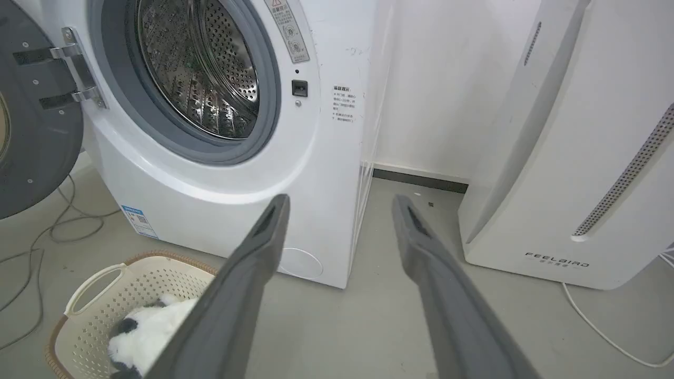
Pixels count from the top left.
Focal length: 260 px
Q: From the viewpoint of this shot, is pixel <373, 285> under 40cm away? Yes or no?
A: no
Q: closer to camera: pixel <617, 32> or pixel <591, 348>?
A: pixel <617, 32>
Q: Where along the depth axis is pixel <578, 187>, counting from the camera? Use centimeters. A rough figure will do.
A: 48cm
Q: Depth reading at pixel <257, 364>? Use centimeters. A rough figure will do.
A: 51cm
